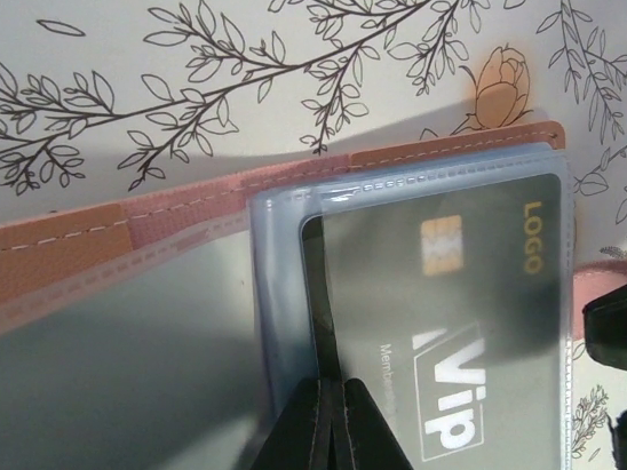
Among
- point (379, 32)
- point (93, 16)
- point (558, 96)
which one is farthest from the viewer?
point (558, 96)

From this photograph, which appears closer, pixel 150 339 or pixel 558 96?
pixel 150 339

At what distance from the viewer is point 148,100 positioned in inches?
3.02

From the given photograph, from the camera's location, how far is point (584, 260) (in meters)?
0.134

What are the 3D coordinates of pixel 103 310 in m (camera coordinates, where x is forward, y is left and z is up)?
(0.079, 0.033, -0.012)

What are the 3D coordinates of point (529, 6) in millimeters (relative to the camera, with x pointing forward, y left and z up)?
(108, -48, 51)

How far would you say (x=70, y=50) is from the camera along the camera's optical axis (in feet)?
0.232

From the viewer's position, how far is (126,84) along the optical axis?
7.5cm

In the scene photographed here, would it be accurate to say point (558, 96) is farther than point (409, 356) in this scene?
Yes

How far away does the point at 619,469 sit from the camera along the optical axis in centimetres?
8.8

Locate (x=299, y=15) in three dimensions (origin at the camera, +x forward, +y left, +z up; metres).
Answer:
(0.085, 0.002, 0.038)

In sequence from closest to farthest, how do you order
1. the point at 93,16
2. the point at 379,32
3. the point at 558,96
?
the point at 93,16
the point at 379,32
the point at 558,96

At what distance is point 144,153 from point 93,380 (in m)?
0.037

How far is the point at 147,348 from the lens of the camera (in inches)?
3.24

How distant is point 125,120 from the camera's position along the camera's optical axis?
7.6 cm

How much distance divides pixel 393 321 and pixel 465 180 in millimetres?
30

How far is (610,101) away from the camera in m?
0.127

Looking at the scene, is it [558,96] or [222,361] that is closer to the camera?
[222,361]

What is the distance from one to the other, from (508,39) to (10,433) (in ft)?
0.392

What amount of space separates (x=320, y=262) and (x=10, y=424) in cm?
5.4

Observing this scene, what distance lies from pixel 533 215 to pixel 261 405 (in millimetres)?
63

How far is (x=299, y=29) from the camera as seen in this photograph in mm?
85

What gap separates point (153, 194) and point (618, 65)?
121 millimetres
